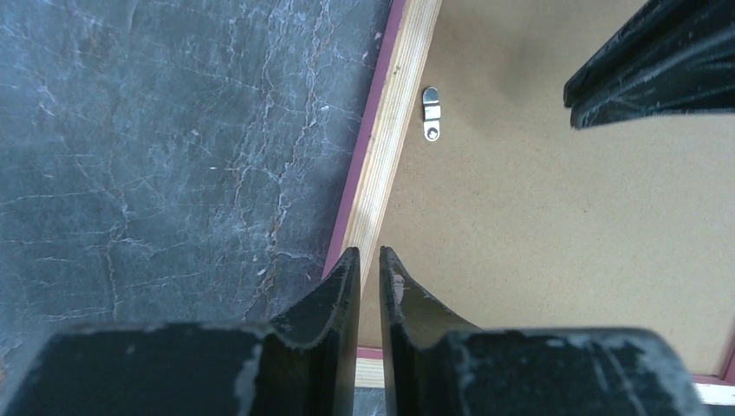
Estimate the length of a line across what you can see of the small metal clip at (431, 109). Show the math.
Physical size ≈ 2.4 cm
Opposite edges: (430, 86), (433, 140)
Size in the image = √((433 − 430)² + (140 − 86)²) = 54 px
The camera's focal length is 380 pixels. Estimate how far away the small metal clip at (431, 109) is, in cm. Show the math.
Distance = focal length × physical size / size in the image = 380 × 2.4 / 54 = 16.9 cm
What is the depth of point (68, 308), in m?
0.15
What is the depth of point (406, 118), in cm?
15.9
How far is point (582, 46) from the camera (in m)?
0.19
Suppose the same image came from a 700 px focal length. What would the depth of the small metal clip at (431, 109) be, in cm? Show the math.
Distance = focal length × physical size / size in the image = 700 × 2.4 / 54 = 31.1 cm
